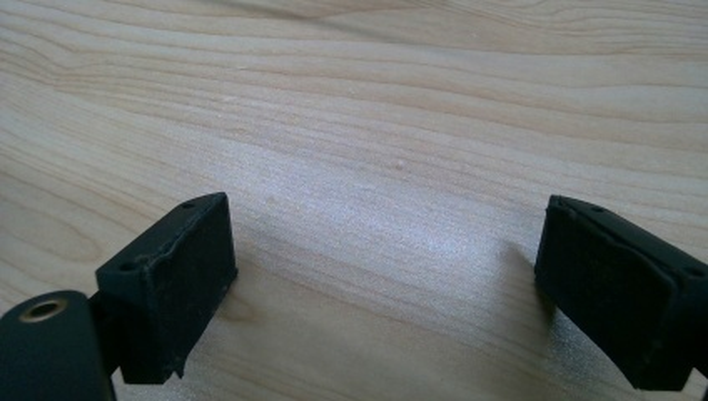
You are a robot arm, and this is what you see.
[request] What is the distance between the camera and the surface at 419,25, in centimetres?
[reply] 14.4
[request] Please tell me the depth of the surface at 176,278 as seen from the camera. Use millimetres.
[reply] 65
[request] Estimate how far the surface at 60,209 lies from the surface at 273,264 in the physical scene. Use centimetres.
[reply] 6.8
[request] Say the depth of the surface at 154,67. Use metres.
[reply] 0.134
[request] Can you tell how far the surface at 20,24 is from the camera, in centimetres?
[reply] 14.5
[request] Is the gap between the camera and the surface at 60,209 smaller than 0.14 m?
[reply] Yep.
